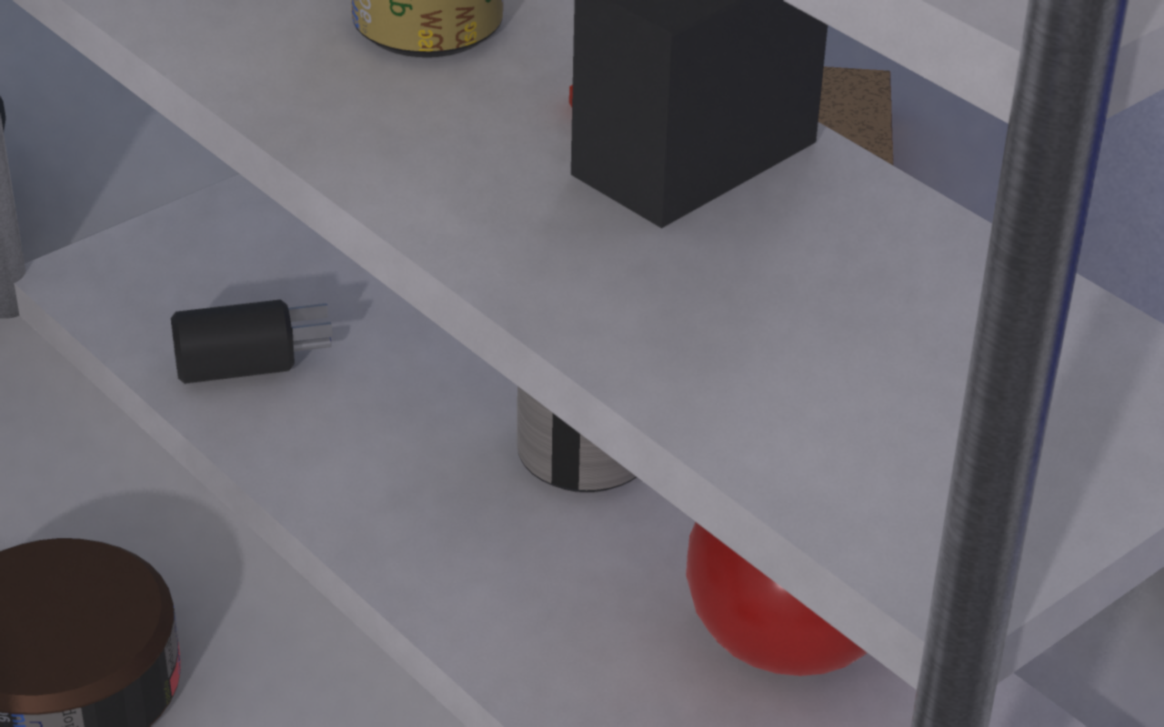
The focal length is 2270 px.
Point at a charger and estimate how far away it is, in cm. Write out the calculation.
Pixel: (245, 339)
Edges: (173, 348), (331, 329)
Size in the image = √((331 - 173)² + (348 - 329)²) = 159 px
Physical size ≈ 6.2 cm
Distance = focal length · physical size / size in the image = 2270 · 6.2 / 159 = 88.5 cm
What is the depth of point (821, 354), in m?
0.660
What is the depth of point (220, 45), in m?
0.789
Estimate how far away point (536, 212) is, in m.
0.714
